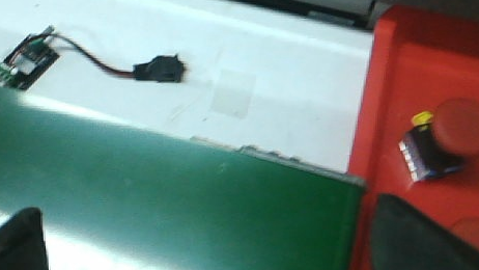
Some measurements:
Are my fingertips within 14 cm of the red button? Reply YES or NO.
NO
Are my fingertips within 60 cm of the red tray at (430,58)? Reply YES or NO.
YES
